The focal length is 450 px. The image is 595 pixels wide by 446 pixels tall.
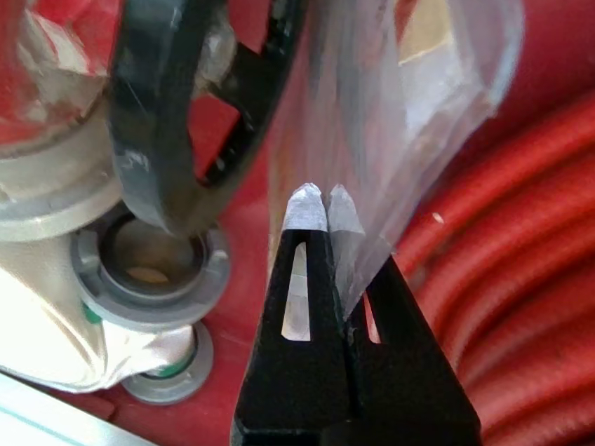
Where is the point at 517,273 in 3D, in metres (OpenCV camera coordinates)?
(0.091, 0.021, 0.191)

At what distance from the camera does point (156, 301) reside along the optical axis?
30.6cm

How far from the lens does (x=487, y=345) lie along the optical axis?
7.89 inches

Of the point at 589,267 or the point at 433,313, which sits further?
the point at 433,313

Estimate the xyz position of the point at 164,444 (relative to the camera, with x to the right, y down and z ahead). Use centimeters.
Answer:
(-13.9, 23.1, 47.7)

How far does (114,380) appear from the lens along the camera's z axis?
42.2 centimetres

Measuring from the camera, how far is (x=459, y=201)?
205 mm

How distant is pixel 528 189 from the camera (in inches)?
7.21

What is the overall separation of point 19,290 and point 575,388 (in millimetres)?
295

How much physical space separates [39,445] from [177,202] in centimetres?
39.5

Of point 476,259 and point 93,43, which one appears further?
point 476,259

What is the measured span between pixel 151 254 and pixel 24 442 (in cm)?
24.8

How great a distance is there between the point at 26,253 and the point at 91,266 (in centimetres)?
4.0

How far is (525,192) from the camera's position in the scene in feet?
0.605

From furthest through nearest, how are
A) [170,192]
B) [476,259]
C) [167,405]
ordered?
[167,405], [476,259], [170,192]

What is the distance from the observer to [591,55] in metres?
0.172

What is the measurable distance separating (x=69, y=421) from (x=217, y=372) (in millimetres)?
160

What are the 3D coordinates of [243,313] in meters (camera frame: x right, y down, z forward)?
(-0.058, 0.098, 0.495)

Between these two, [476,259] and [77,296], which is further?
[77,296]

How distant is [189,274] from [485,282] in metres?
0.200

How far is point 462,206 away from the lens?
20.5cm

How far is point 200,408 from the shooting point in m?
0.504

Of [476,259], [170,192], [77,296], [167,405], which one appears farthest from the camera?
[167,405]
